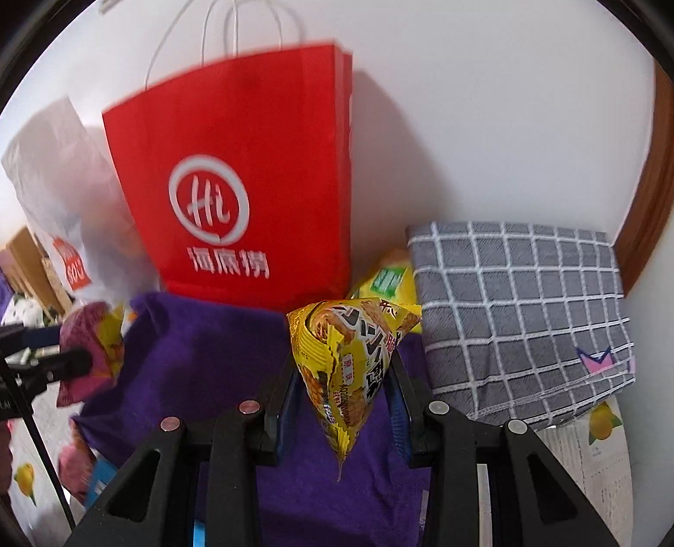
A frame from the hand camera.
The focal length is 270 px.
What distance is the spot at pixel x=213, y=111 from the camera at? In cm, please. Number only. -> 15.3
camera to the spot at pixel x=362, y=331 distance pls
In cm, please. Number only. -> 8.6
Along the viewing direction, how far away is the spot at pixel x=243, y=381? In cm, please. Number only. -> 23.8
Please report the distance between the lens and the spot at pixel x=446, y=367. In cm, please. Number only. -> 20.1
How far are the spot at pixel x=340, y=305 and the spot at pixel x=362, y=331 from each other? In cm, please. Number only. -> 1.7
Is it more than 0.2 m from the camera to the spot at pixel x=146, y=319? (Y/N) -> Y
